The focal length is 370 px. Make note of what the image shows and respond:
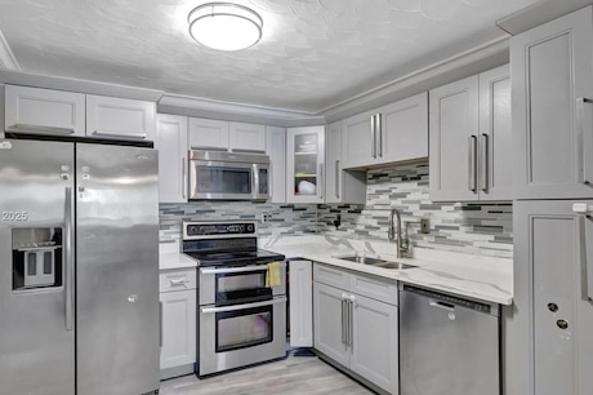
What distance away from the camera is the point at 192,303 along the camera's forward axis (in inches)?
118

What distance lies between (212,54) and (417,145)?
1642 mm

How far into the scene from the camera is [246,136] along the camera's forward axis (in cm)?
365

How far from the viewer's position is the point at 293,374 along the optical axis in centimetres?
306

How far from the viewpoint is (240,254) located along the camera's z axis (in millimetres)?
3451

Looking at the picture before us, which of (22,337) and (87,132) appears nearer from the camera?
(22,337)

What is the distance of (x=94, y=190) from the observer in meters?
2.42

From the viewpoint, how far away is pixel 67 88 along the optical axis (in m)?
2.52

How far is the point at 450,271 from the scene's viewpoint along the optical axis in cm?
273

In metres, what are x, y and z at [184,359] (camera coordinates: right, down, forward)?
(-0.93, 1.35, 2.95)

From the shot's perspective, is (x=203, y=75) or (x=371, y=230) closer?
(x=203, y=75)

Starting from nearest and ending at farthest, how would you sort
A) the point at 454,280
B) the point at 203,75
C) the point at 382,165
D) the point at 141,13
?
the point at 141,13 < the point at 454,280 < the point at 203,75 < the point at 382,165

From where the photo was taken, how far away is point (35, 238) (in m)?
2.29

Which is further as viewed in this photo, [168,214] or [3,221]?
[168,214]

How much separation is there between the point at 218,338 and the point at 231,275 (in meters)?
0.54

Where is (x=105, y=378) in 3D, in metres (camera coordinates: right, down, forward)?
(-1.31, 1.24, 2.39)

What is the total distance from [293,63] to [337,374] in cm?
252

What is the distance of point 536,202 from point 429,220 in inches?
54.3

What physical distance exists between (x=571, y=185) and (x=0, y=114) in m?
3.26

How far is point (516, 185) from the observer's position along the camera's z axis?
1866mm

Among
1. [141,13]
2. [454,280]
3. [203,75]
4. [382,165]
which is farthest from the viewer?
[382,165]

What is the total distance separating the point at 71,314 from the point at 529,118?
2841 millimetres

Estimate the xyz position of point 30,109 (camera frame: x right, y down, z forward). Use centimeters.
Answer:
(-180, -59, 243)
